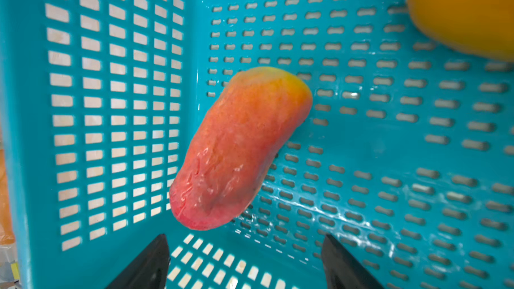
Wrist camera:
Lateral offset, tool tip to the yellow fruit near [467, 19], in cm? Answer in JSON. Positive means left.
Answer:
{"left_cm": -8.6}
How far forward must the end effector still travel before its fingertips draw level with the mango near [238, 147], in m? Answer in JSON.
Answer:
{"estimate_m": 0.023}
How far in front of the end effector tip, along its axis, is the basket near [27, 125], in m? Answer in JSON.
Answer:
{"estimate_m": 0.027}
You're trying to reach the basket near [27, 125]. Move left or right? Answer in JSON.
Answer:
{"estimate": "left"}
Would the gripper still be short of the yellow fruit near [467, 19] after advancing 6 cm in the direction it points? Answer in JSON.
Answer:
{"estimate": false}
